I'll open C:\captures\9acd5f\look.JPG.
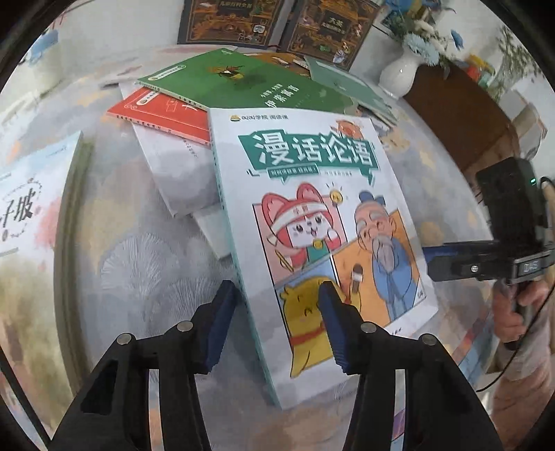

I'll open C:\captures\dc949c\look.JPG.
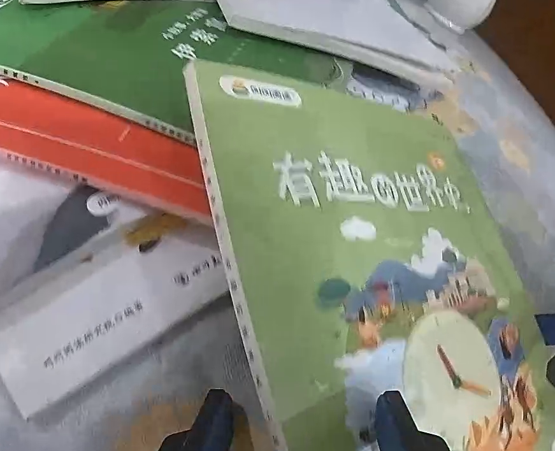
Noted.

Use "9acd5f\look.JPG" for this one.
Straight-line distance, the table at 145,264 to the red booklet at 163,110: 0.132 m.
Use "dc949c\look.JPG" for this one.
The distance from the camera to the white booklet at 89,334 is 0.105 m.
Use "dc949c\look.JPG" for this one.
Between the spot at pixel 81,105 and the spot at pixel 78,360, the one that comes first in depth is the spot at pixel 78,360.
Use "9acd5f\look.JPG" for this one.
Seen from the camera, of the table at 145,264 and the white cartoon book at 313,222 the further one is the white cartoon book.
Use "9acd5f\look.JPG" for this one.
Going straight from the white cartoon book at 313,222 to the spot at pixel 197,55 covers 0.306 m.
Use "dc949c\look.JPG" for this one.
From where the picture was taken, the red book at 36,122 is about 0.125 m away.
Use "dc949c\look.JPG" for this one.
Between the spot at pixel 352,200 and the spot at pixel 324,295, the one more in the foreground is the spot at pixel 324,295.
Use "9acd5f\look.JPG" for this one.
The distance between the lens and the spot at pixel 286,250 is 0.128 m.
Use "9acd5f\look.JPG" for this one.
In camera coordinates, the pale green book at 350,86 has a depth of 0.293 m.
